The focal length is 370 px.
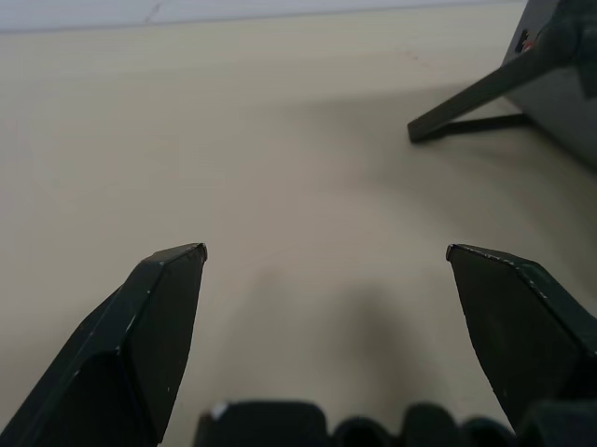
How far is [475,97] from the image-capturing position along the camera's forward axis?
0.15 meters

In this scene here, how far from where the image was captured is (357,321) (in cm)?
12.0

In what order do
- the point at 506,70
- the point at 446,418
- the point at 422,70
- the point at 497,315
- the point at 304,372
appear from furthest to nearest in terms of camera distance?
the point at 422,70, the point at 506,70, the point at 304,372, the point at 497,315, the point at 446,418

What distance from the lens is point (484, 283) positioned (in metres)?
0.09

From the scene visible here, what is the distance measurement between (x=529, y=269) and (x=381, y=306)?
5.5cm

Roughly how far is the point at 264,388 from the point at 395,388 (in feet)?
0.12

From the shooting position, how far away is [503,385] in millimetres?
76

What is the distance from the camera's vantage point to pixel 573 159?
188 mm

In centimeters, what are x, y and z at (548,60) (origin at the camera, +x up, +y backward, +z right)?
(5.1, -11.2, 7.7)

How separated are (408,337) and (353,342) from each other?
17mm

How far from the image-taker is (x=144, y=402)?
0.06m

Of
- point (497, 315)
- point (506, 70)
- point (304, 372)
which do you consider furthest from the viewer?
point (506, 70)

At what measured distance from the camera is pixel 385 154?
0.664 ft

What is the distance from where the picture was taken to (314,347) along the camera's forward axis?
4.47 inches

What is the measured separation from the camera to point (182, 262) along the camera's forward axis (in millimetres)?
83

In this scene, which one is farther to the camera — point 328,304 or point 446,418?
point 328,304

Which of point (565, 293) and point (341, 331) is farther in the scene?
point (341, 331)

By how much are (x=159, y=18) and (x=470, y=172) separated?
15.63 inches

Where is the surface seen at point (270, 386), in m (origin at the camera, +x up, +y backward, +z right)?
(-0.046, -0.103, -0.008)

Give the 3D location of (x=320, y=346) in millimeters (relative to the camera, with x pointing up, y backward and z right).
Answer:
(-38, -114, 7)

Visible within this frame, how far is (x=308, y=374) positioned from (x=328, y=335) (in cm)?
1.5

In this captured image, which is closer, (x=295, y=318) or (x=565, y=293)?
(x=565, y=293)

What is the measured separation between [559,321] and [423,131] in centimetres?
14.2
